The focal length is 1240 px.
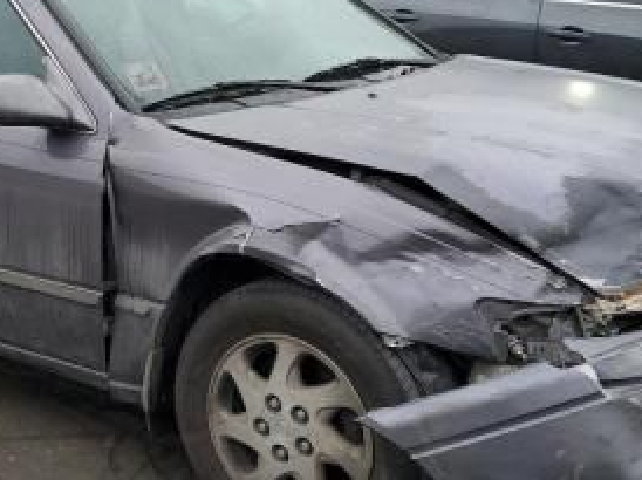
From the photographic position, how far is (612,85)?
12.7 feet

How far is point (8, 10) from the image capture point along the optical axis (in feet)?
11.8

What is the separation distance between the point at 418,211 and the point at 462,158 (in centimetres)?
23

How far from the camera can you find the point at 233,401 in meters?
3.11

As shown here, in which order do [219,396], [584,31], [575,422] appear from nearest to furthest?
[575,422] < [219,396] < [584,31]

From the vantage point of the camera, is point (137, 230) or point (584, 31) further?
point (584, 31)

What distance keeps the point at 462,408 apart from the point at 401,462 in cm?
28

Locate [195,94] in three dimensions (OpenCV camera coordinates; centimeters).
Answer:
(-35, -40, 345)

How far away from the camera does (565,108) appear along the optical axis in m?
3.48

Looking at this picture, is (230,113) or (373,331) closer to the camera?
(373,331)

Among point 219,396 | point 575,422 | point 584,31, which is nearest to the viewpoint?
point 575,422

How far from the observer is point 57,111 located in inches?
129

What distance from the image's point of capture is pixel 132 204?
3.21 m

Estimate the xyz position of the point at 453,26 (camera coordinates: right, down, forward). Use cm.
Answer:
(70, -114, 677)

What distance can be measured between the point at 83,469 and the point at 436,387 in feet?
4.27

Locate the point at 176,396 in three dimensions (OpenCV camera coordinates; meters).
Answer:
(-0.37, 0.40, 3.16)

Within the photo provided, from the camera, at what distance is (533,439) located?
8.38 ft

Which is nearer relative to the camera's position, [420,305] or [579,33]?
[420,305]

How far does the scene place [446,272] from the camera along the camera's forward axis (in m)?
2.74

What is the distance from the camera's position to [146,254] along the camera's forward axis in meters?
3.22

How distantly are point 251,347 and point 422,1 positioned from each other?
4240 millimetres

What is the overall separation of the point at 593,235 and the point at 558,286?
159mm

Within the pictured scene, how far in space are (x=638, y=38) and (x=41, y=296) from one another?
3.87 meters
